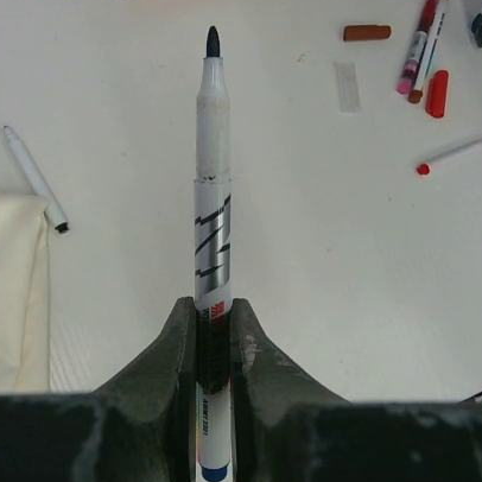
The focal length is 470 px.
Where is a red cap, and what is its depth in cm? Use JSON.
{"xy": [437, 89], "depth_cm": 39.1}
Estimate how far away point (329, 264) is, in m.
0.357
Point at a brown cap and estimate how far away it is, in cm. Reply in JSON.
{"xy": [369, 32], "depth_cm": 38.5}
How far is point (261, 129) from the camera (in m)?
0.361
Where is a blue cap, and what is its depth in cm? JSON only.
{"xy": [213, 475], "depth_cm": 14.2}
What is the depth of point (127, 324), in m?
0.319
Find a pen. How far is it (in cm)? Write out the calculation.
Pixel: (55, 214)
Edges: (7, 126), (65, 232)
Apparent size = sqrt((65 - 7)^2 + (232 - 126)^2) = 121 px
Actual size: about 8.5 cm
Distance = focal length * actual size / apparent size = 470 * 8.5 / 121 = 33.0 cm
